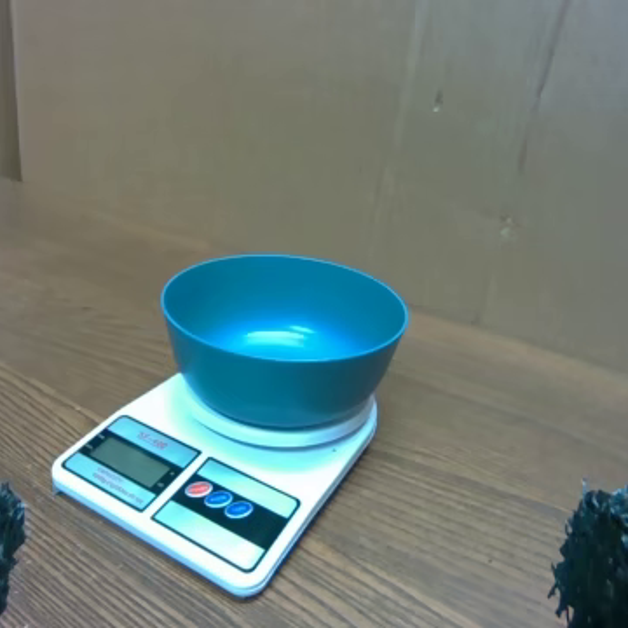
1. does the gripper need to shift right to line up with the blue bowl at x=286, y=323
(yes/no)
no
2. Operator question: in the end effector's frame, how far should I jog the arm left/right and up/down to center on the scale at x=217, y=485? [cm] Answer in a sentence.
The in-plane displacement from the gripper axis to the scale at x=217, y=485 amounts to 5.0 centimetres to the left and 16.3 centimetres down.
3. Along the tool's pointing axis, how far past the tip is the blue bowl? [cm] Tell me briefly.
34.8 centimetres or so.
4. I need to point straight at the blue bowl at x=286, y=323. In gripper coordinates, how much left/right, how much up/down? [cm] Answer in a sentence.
Move 1.2 centimetres to the left and 13.1 centimetres down.
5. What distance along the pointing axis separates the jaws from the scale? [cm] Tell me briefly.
About 19.1 centimetres along the axis.
